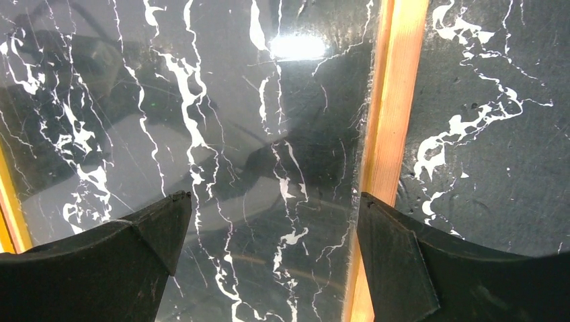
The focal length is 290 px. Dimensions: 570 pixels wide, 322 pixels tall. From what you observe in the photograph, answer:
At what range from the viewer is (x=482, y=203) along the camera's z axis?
17.1 cm

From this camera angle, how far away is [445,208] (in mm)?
177

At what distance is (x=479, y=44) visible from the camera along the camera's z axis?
146 millimetres

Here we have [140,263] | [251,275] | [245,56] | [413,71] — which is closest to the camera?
[140,263]

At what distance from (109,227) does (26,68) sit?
0.654 ft

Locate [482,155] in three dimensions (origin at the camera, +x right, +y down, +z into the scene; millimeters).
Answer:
(111, -5, 163)

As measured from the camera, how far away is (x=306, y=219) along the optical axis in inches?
7.92

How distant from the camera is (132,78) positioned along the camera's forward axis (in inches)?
7.70

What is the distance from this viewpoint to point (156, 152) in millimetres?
211

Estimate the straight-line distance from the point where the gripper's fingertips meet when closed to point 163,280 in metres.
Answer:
0.060

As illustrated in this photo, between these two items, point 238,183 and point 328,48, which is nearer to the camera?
point 328,48

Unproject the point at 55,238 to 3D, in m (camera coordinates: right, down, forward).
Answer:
(-0.212, 0.069, 0.266)

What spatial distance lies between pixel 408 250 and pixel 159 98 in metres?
0.178

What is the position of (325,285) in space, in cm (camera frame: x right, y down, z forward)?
(3.0, 9.0, 21.6)

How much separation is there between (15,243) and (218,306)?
8.03 inches

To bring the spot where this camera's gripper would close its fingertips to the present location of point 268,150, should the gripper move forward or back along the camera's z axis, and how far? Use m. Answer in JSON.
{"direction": "forward", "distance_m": 0.041}

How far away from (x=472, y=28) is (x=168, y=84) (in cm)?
17.8

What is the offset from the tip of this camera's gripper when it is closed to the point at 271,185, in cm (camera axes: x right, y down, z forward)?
(-0.2, -0.3, 4.9)

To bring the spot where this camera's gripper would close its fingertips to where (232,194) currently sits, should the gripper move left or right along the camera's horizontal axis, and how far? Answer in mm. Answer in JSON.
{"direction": "left", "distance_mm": 30}

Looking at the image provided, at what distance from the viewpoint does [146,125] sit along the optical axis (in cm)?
20.5

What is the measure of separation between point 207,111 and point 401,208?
0.140 m

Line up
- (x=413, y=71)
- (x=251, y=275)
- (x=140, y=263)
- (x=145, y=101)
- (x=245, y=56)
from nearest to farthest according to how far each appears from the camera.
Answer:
1. (x=140, y=263)
2. (x=413, y=71)
3. (x=245, y=56)
4. (x=145, y=101)
5. (x=251, y=275)

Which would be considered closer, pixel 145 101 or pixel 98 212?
pixel 145 101

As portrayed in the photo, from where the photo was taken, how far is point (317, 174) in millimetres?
189

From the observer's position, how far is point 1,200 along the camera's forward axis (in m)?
0.258

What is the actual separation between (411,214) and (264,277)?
0.392ft

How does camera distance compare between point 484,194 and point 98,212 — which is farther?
point 98,212
